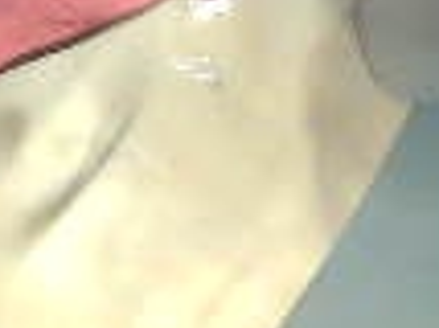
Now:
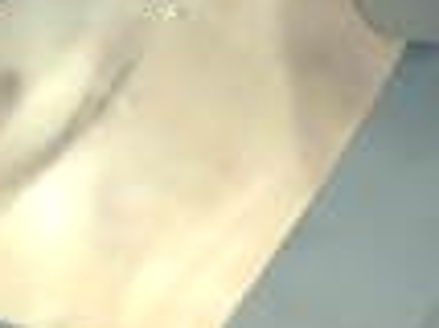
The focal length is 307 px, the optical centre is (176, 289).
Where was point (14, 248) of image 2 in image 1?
[53, 302]
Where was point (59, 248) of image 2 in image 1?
[96, 303]
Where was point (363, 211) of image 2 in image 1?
[369, 255]
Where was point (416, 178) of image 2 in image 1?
[419, 222]
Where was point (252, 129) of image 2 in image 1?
[275, 193]
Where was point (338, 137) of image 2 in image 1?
[351, 196]
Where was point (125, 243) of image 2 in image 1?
[157, 300]
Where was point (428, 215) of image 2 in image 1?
[432, 258]
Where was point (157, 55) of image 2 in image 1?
[194, 125]
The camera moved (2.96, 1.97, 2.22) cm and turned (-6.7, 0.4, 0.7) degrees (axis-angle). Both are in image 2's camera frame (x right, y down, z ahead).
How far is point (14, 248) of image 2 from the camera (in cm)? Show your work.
Same point in image 1: (53, 302)
Lens distortion: too large to triangulate
Depth ≈ 27.5 cm
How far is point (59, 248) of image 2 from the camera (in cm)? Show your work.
Same point in image 1: (96, 303)
Lens distortion: too large to triangulate
Depth ≈ 29.1 cm
